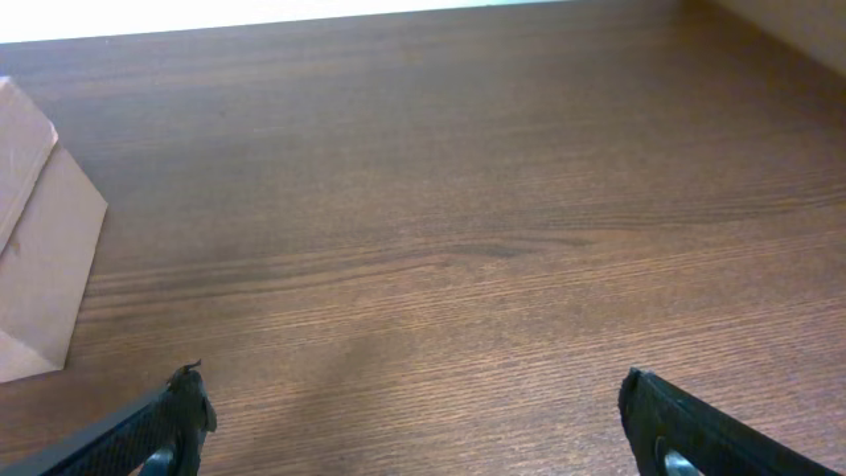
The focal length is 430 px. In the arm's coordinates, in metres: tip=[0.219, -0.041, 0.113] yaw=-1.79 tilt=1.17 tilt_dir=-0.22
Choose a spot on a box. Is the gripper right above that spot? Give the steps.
Box: at (50, 200)
Spot straight below the gripper: below the image
Offset right in the image ~ -0.221 m
Offset up in the image ~ 0.147 m
Image right, in the arm's axes = (cos(yaw), sin(yaw)) = (cos(-1.79), sin(-1.79)) = (-0.217, -0.976)
Image up, in the arm's axes = (-sin(yaw), cos(yaw)) = (0.976, -0.217)
Move = offset right * image right + offset up * image up = -0.221 * (-0.217, -0.976) + 0.147 * (0.976, -0.217) = (0.191, 0.184) m
Goal = tip + move = (0.219, -0.041) + (0.191, 0.184) = (0.410, 0.143) m
Length of the move = sqrt(0.191**2 + 0.184**2) = 0.265 m
Lined up (within 0.02 m)? 0.265 >= 0.02, so no
